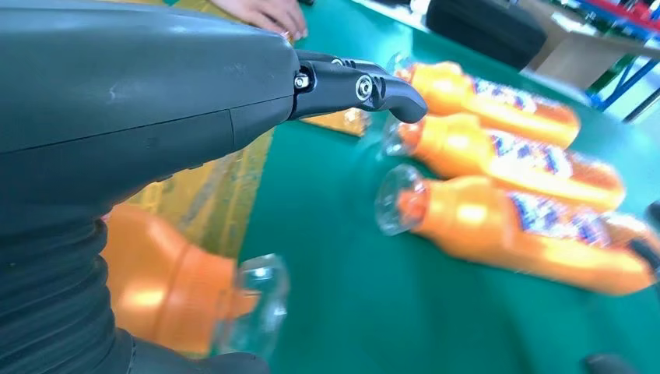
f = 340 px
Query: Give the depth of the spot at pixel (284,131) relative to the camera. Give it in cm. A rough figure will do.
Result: 36 centimeters
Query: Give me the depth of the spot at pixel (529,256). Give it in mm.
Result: 288 millimeters
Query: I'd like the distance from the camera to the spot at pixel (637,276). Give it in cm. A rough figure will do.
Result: 29 centimeters
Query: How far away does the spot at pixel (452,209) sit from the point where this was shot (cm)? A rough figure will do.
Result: 29 centimeters
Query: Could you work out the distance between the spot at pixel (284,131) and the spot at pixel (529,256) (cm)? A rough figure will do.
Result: 26 centimeters
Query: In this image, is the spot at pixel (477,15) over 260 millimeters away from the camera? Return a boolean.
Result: true
